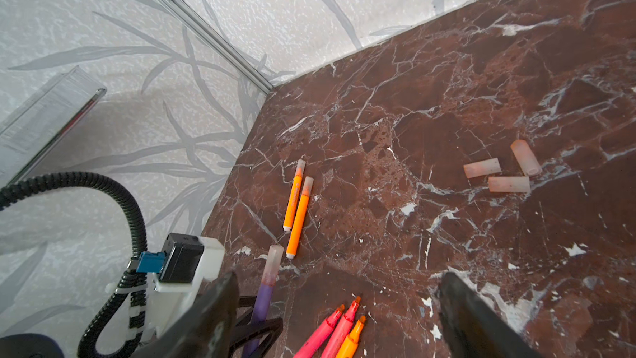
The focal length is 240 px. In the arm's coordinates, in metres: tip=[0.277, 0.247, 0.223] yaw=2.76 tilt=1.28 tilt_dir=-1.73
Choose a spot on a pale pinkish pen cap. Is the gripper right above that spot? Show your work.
Pale pinkish pen cap: pixel (486, 167)
Going straight down, the gripper lands at: (474, 335)
Gap right in the picture ~ 0.070 m
Gap up in the picture ~ 0.140 m
Picture right, in the arm's axes = (cos(yaw), sin(yaw)) = (cos(2.76), sin(2.76)) = (-0.928, 0.372)
Picture up, in the arm's axes = (-sin(yaw), cos(yaw)) = (-0.372, -0.928)
Move = gap right * picture right + gap up * picture up = 0.070 * (-0.928, 0.372) + 0.140 * (-0.372, -0.928) = (-0.117, -0.104) m
New position = tip + move = (0.277, 0.247) + (-0.117, -0.104) = (0.160, 0.143) m
Length of the move = sqrt((-0.117)**2 + (-0.104)**2) = 0.157 m
Lined up (within 0.02 m)? 0.157 >= 0.02, so no
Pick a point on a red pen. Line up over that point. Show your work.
Red pen: pixel (326, 327)
Going straight down, the gripper lands at: (474, 335)
Gap right in the picture ~ -0.160 m
Gap up in the picture ~ 0.018 m
Picture right, in the arm's axes = (cos(yaw), sin(yaw)) = (cos(2.76), sin(2.76)) = (-0.928, 0.372)
Picture up, in the arm's axes = (-sin(yaw), cos(yaw)) = (-0.372, -0.928)
Move = gap right * picture right + gap up * picture up = -0.160 * (-0.928, 0.372) + 0.018 * (-0.372, -0.928) = (0.142, -0.076) m
New position = tip + move = (0.277, 0.247) + (0.142, -0.076) = (0.419, 0.171) m
Length of the move = sqrt(0.142**2 + (-0.076)**2) = 0.161 m
Lined up to begin with (within 0.02 m)? 0.161 >= 0.02, so no
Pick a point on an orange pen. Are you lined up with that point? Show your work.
Orange pen: pixel (295, 236)
Going straight down, the gripper lands at: (474, 335)
Gap right in the picture ~ -0.227 m
Gap up in the picture ~ 0.141 m
Picture right, in the arm's axes = (cos(yaw), sin(yaw)) = (cos(2.76), sin(2.76)) = (-0.928, 0.372)
Picture up, in the arm's axes = (-sin(yaw), cos(yaw)) = (-0.372, -0.928)
Move = gap right * picture right + gap up * picture up = -0.227 * (-0.928, 0.372) + 0.141 * (-0.372, -0.928) = (0.158, -0.215) m
New position = tip + move = (0.277, 0.247) + (0.158, -0.215) = (0.435, 0.032) m
Length of the move = sqrt(0.158**2 + (-0.215)**2) = 0.267 m
Lined up (within 0.02 m)? 0.267 >= 0.02, so no
